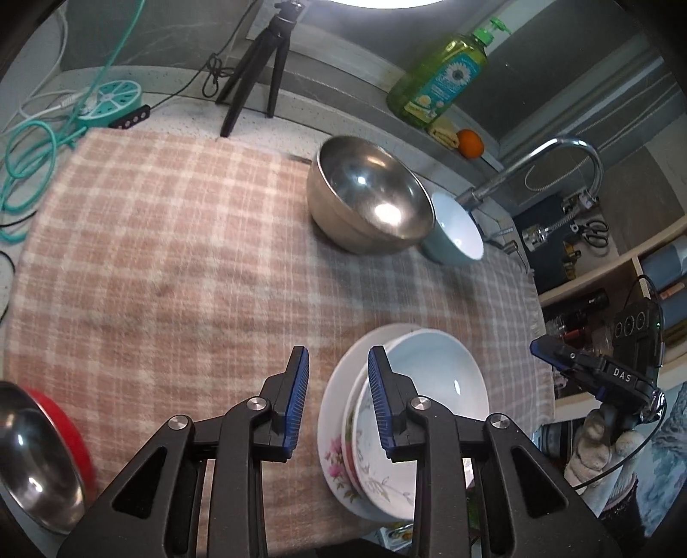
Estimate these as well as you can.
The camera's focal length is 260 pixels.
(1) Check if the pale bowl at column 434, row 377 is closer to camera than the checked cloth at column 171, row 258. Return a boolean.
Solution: False
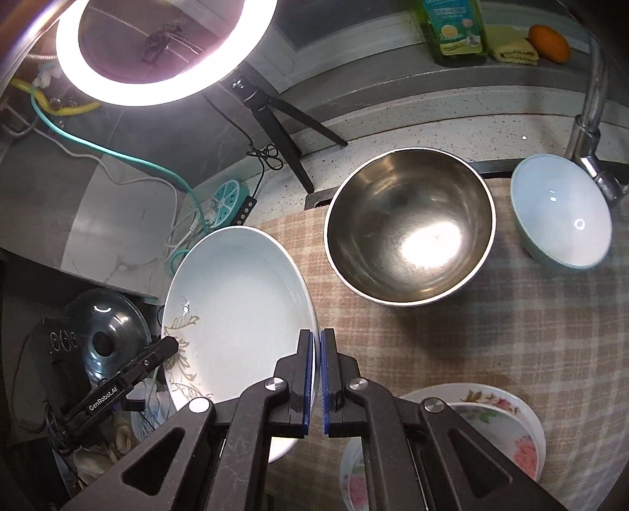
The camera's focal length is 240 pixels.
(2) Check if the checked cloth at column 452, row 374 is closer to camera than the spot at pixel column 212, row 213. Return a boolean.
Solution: True
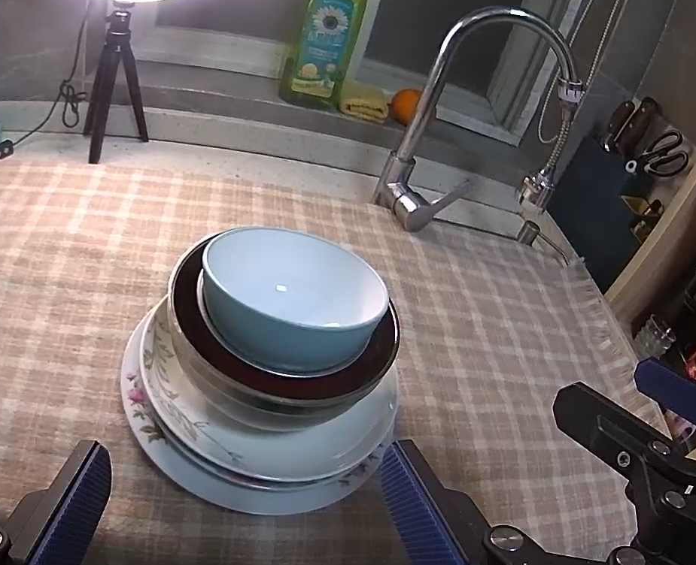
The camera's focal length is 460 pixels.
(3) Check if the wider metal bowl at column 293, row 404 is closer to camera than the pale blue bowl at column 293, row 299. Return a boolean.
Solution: True
